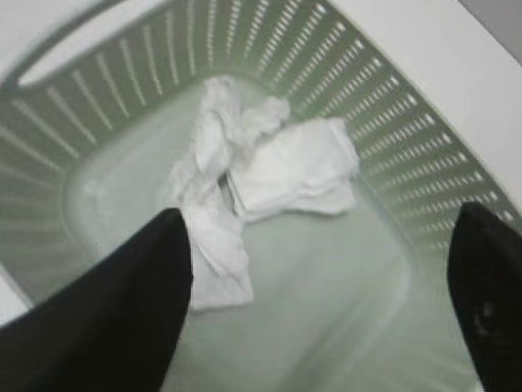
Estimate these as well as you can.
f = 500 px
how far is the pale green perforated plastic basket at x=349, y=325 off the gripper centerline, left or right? In the left-right direction, the pale green perforated plastic basket at x=349, y=325 is displaced from the claw by 1.9 centimetres right.
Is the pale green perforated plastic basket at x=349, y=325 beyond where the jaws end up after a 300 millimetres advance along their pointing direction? no
